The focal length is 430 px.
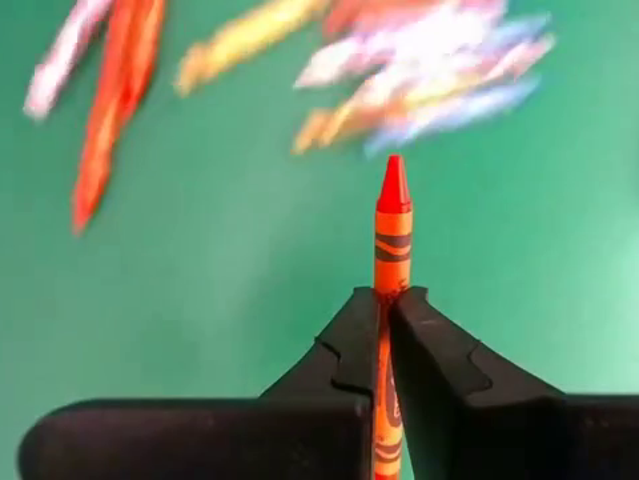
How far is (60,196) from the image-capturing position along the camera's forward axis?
0.552 ft

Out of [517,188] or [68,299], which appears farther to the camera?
[517,188]

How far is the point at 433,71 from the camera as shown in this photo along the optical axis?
0.617 ft

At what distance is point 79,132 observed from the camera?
0.564 feet

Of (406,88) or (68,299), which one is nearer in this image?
(68,299)

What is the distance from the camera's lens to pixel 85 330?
16.4cm

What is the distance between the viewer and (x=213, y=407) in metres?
0.037

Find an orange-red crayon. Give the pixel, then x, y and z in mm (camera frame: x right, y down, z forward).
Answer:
(393, 227), at (17, -3, 96)

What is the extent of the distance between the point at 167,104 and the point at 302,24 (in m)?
0.068

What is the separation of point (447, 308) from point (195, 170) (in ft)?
0.389

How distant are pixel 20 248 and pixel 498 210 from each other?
192mm

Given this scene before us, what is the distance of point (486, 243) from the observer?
7.37 inches

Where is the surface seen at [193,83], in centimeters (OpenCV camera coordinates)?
(-5.1, -6.4, 17.9)

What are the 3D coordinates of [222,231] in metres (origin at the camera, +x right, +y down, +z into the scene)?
(-0.038, -0.003, 0.174)

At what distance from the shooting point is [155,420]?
37mm

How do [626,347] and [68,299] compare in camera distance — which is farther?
[626,347]

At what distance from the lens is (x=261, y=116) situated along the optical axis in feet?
0.596

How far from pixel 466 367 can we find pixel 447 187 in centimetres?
13.5
